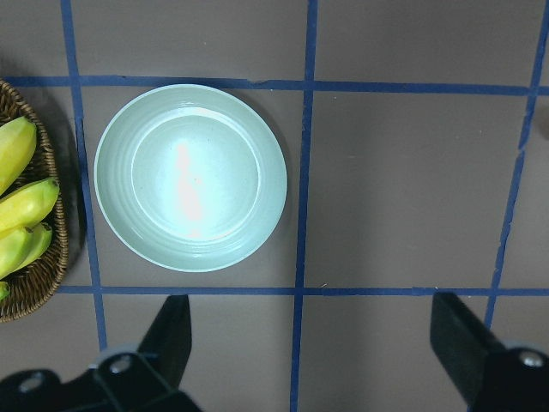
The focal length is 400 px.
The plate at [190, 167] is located 298 millimeters from the end effector's fingertips.
